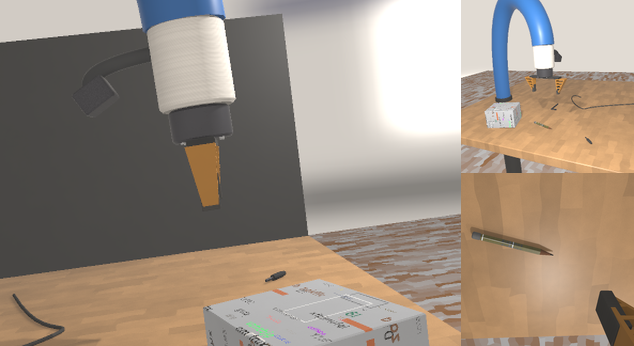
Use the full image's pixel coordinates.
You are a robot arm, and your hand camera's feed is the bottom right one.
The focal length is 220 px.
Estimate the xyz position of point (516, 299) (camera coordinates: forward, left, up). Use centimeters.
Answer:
(28.8, 4.1, -5.3)

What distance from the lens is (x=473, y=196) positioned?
213 millimetres

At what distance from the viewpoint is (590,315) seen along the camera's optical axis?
313 millimetres

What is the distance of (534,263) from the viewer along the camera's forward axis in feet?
0.856

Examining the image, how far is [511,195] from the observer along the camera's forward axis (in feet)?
0.712

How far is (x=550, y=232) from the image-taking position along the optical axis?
242 mm

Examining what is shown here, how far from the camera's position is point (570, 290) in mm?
287

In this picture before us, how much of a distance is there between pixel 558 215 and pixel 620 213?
6.3 centimetres

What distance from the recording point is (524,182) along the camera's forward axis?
0.696 ft

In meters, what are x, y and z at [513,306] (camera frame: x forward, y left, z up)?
(0.294, 0.047, -0.064)

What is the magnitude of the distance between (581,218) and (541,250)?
0.176 feet

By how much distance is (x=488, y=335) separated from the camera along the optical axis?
32.0 centimetres
